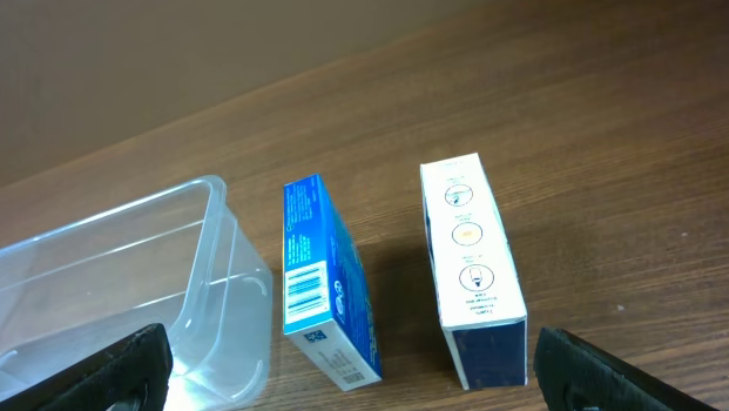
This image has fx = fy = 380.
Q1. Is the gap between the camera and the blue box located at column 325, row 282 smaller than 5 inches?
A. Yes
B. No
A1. B.

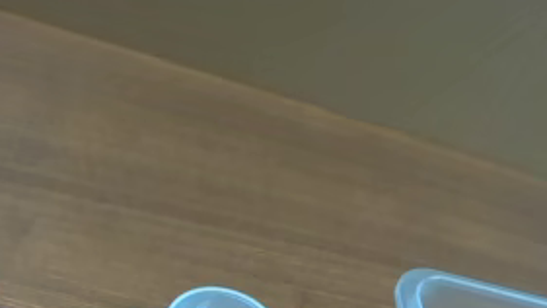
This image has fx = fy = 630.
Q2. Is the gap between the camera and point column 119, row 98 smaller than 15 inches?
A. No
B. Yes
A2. A.

